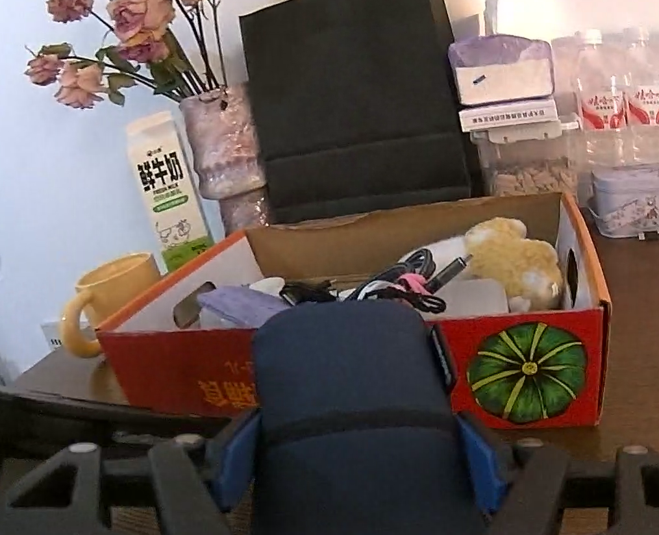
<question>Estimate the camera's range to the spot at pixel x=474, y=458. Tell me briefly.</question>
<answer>4.2 in from the camera.</answer>
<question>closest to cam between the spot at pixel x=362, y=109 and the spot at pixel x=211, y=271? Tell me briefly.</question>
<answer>The spot at pixel x=211, y=271 is closer to the camera.</answer>
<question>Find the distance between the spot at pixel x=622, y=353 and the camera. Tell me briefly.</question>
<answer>About 10.5 in from the camera.</answer>
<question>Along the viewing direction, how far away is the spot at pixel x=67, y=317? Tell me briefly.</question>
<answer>I'd estimate 16.9 in.</answer>
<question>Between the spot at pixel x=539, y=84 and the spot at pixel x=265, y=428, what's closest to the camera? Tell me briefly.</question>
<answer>Closer: the spot at pixel x=265, y=428</answer>
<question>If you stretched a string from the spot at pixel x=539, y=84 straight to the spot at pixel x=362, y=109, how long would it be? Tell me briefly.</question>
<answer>Roughly 8.0 in in a straight line.</answer>
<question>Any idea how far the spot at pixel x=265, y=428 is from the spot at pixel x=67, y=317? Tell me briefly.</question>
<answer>Approximately 15.1 in.</answer>
